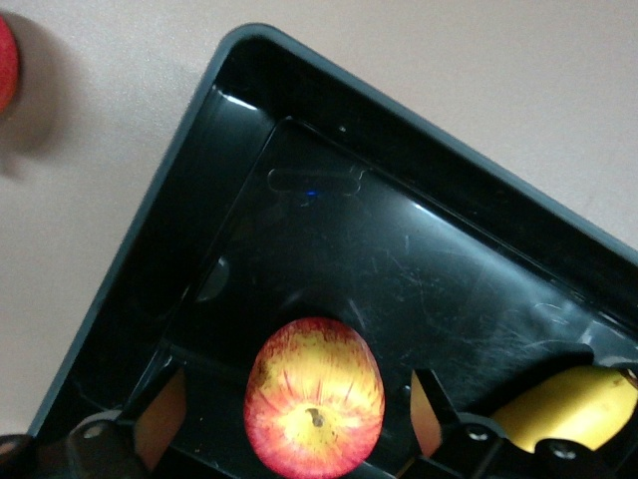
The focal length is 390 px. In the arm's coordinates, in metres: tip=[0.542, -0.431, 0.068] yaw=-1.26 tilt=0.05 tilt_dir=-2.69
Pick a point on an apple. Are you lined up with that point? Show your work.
Apple: pixel (314, 408)
Where the gripper would land: (297, 390)
Gap right in the image ≈ 0.006 m
Gap up in the image ≈ -0.006 m
Image right, in the arm's axes = (cos(yaw), sin(yaw)) = (cos(-1.26), sin(-1.26)) = (0.306, -0.952)
Image up, in the arm's axes = (-sin(yaw), cos(yaw)) = (0.952, 0.306)
Move = gap right × image right + gap up × image up = 0.006 × (0.306, -0.952) + (-0.006) × (0.952, 0.306) = (-0.004, -0.008) m
Goal = tip + move = (0.542, -0.431) + (-0.004, -0.008) = (0.538, -0.439) m
Length of the move = √((-0.004)² + (-0.008)²) = 0.009 m
Lined up (within 0.02 m)? 0.009 < 0.02, so yes
